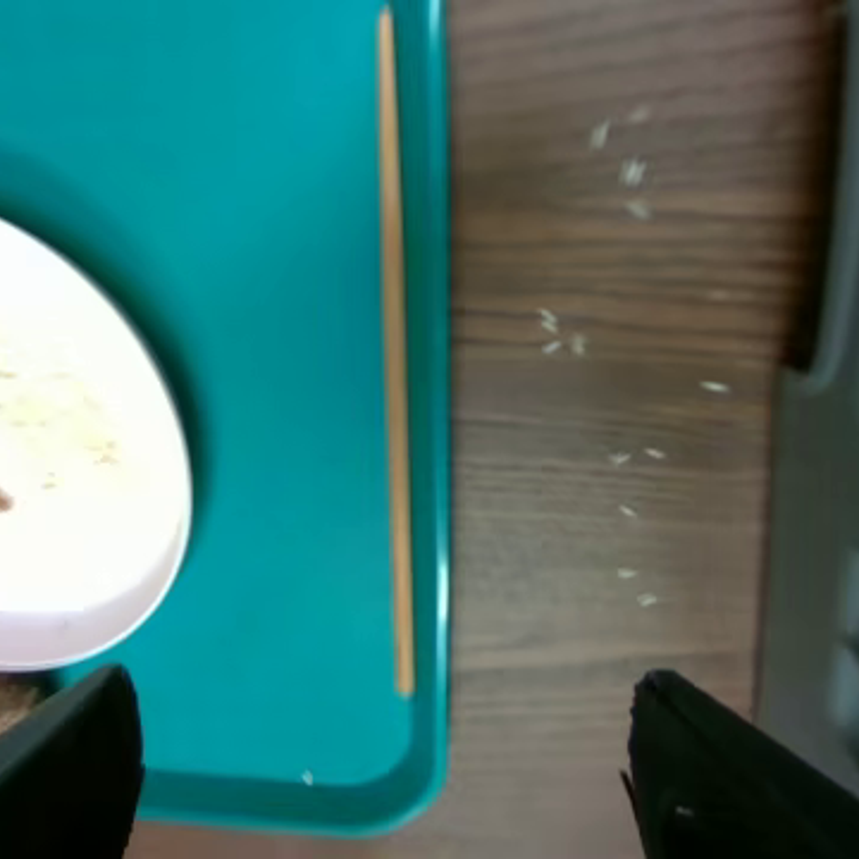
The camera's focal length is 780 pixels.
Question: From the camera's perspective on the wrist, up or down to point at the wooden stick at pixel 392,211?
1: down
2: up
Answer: 2

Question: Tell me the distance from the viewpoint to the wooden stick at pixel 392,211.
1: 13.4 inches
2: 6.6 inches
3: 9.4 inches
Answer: 3

